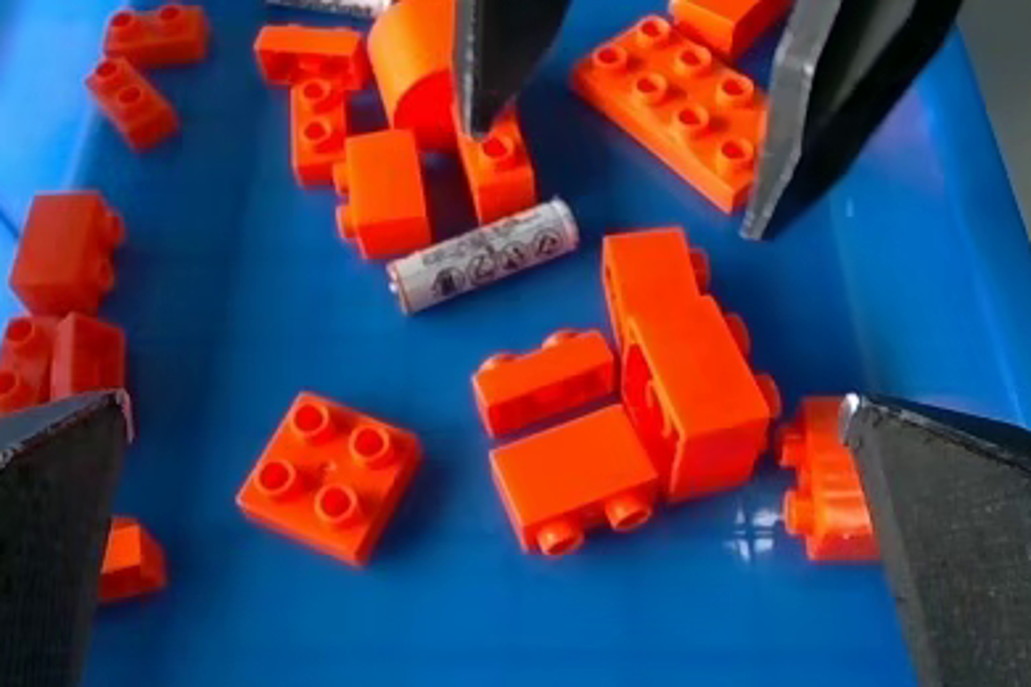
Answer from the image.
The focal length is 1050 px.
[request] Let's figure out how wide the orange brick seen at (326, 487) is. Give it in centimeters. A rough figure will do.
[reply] ~3 centimeters
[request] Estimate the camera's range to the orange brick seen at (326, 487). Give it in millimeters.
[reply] ~217 millimeters
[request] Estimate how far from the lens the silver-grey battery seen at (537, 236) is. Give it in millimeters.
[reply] ~245 millimeters
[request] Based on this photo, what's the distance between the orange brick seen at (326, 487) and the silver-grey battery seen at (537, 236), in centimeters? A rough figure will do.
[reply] ~8 centimeters
